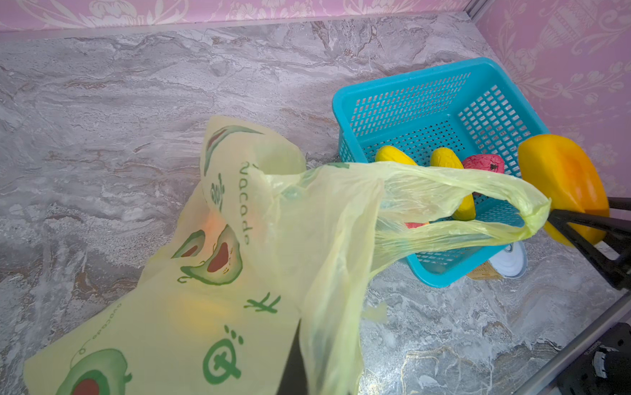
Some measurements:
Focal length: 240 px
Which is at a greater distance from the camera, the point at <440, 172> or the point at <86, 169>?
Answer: the point at <86, 169>
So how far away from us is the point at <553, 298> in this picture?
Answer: approximately 42.6 cm
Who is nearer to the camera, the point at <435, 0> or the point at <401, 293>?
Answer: the point at <401, 293>
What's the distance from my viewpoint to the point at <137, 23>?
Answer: approximately 42.5 cm
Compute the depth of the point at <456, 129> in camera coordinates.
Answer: approximately 50.0 cm
